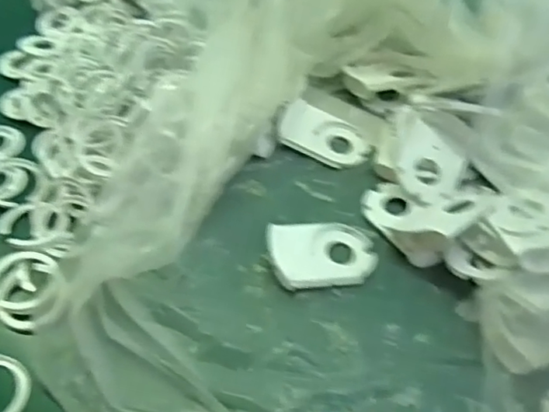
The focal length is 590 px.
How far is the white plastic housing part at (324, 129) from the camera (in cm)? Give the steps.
Opposite edges: (281, 115), (368, 159)
Physical span ≈ 9.0 cm
Apparent span = √((368 - 281)² + (159 - 115)²) = 97 px
Depth = focal length × physical span / apparent span = 590 × 9.0 / 97 = 54.7 cm
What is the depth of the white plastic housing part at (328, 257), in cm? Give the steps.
Opposite edges: (267, 259), (377, 256)
Physical span ≈ 8.7 cm
Apparent span = √((377 - 267)² + (259 - 256)²) = 110 px
Depth = focal length × physical span / apparent span = 590 × 8.7 / 110 = 46.7 cm
